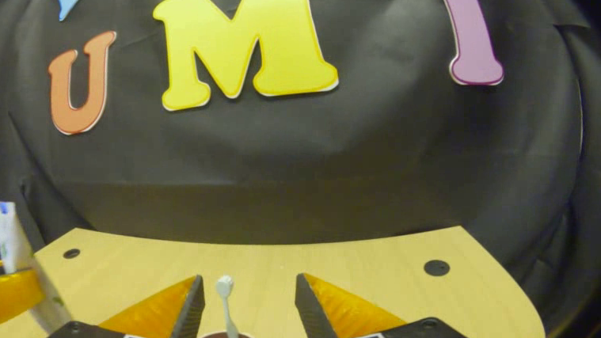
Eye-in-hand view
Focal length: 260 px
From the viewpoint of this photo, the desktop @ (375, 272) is 40 centimeters away.
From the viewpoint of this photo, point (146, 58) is 40 centimeters away.
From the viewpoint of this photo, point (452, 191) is 45 centimeters away.
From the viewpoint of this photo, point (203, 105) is 42 centimeters away.
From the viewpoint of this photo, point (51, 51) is 39 centimeters away.
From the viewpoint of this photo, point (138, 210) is 49 centimeters away.
